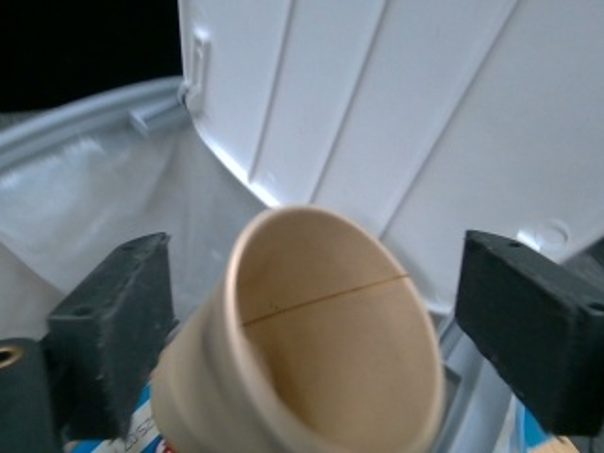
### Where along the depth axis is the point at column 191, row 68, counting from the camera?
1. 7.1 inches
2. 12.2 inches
1.

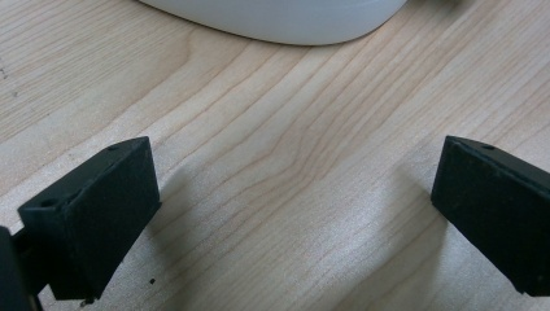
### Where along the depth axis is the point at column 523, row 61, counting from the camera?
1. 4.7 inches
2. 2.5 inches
1.

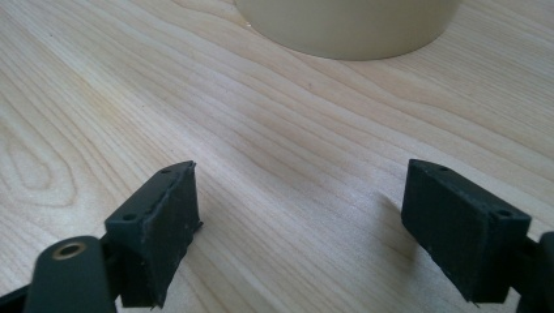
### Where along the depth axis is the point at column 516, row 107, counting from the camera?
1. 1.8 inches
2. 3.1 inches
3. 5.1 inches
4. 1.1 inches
3.

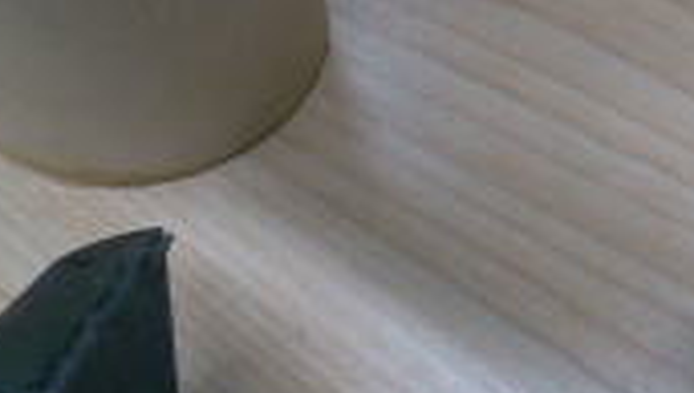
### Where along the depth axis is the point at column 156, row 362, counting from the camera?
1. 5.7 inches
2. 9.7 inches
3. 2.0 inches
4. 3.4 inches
4.

